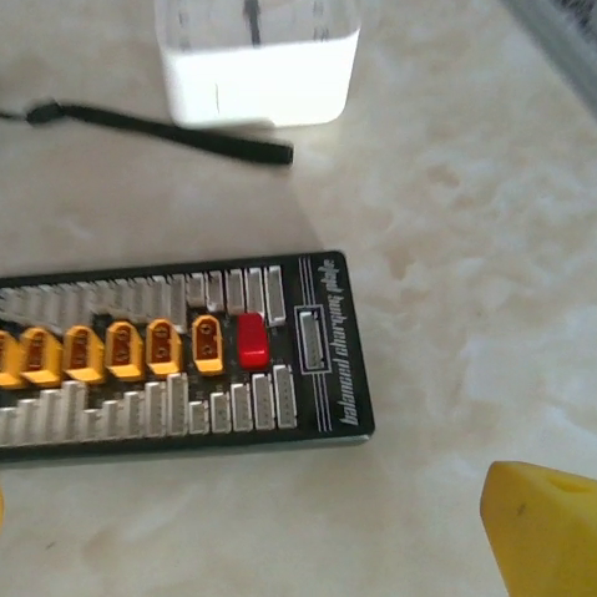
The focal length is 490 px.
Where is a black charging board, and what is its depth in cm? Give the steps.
Location: (166, 365)
Endpoints: (141, 267), (153, 453)
Span in pixels = √((153 - 141)² + (453 - 267)²) = 186 px
True span ≈ 6.5 cm
Depth = focal length · true span / span in pixels = 490 · 6.5 / 186 = 17.1 cm
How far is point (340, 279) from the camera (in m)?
0.172
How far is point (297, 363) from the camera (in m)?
0.161
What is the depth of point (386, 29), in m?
0.251
